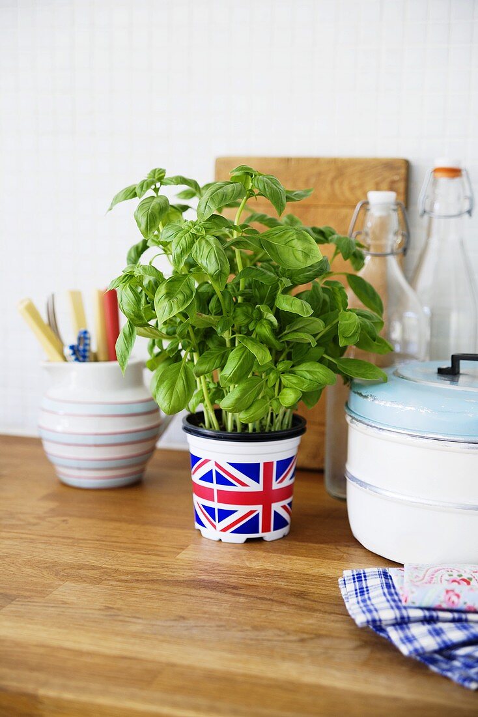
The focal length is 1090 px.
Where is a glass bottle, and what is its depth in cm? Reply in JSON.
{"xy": [394, 318], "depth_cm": 125.6}
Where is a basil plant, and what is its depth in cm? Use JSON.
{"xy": [241, 302], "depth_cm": 108.1}
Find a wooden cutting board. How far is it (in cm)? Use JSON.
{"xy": [323, 210], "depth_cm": 133.7}
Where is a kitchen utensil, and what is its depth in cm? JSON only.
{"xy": [111, 321], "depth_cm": 128.8}
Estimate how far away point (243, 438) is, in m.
1.093
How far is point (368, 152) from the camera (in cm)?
133.7
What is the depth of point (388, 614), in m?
0.953
